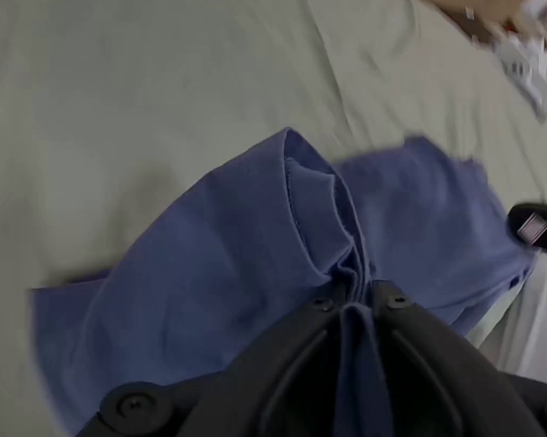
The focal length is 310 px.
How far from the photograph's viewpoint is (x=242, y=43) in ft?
1.046

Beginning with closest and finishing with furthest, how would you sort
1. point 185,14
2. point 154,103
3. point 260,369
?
point 260,369
point 154,103
point 185,14

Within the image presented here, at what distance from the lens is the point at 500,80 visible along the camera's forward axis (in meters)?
0.487

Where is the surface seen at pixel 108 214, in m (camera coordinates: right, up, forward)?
(-0.127, -0.002, 0.217)

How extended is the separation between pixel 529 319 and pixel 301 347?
334 mm

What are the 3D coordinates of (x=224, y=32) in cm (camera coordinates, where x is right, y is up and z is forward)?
(-7.1, 21.5, 32.0)

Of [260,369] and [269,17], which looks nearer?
[260,369]

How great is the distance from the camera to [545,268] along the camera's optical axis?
0.284 metres

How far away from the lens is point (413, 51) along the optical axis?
0.416 metres

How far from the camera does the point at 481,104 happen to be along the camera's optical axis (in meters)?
0.411

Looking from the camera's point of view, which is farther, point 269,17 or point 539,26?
point 539,26

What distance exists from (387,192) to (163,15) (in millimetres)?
331

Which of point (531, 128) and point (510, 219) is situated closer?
point (510, 219)

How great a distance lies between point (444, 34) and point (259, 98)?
0.501 m

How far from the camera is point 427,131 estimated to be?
1.107 ft

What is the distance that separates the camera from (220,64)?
0.979ft

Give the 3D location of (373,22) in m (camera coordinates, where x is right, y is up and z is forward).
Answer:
(0.155, 0.330, 0.421)

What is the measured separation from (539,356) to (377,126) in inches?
12.66

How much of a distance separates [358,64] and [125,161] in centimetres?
30.9

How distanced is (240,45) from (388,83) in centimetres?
20.1

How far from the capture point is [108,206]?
21.9 cm

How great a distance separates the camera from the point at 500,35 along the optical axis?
26.42 inches

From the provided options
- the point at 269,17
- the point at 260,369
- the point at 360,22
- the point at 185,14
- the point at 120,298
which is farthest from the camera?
the point at 360,22
